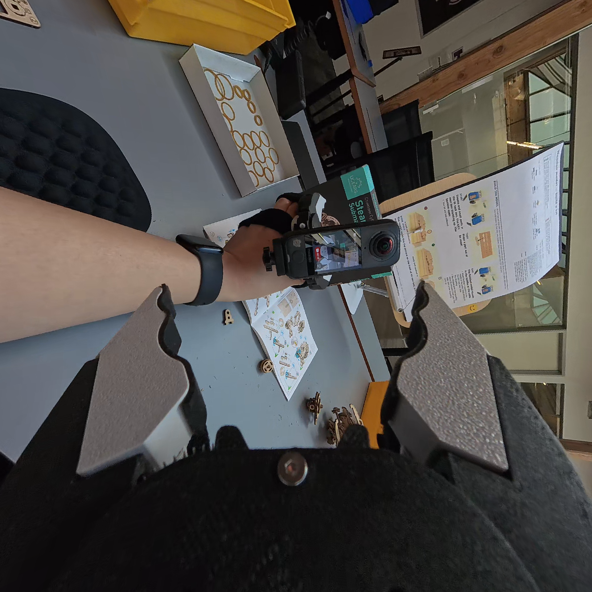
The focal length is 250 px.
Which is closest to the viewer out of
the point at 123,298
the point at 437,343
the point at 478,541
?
the point at 478,541

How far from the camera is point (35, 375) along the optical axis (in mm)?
181

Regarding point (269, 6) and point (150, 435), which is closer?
point (150, 435)

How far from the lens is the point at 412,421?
6.4 centimetres

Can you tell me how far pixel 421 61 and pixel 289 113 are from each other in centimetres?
438.0

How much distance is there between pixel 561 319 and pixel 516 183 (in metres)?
5.03

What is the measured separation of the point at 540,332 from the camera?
13.110 feet

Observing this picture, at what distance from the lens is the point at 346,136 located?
1725mm

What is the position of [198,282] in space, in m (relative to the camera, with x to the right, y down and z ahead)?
(-0.086, -0.011, 0.217)

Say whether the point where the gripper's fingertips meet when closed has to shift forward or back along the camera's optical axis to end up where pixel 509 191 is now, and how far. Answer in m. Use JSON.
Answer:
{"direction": "forward", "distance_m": 0.366}

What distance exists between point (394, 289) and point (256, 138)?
44.4 cm

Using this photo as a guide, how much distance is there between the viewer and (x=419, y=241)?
575 mm

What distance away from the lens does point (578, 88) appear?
2.61m

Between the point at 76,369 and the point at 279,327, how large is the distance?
26.5cm

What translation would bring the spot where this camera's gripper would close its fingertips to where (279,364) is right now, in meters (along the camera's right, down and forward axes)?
(-0.025, 0.127, 0.259)

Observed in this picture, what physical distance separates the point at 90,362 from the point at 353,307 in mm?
700

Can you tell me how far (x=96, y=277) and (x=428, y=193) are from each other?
598mm

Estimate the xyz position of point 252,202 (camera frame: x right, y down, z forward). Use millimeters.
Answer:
(-74, -158, 418)

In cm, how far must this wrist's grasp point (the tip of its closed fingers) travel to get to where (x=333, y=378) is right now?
47.5

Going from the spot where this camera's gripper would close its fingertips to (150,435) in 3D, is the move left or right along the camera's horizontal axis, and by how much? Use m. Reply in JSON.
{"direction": "left", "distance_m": 0.033}

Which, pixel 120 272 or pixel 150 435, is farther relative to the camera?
pixel 120 272

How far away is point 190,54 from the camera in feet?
1.05

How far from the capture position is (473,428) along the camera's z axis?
0.200 ft

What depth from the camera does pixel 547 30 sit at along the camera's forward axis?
1.74 meters

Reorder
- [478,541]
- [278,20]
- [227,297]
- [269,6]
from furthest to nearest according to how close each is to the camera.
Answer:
1. [269,6]
2. [278,20]
3. [227,297]
4. [478,541]

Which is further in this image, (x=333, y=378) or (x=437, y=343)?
(x=333, y=378)

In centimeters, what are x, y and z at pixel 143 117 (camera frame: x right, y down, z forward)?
(-17.1, -20.0, 27.8)
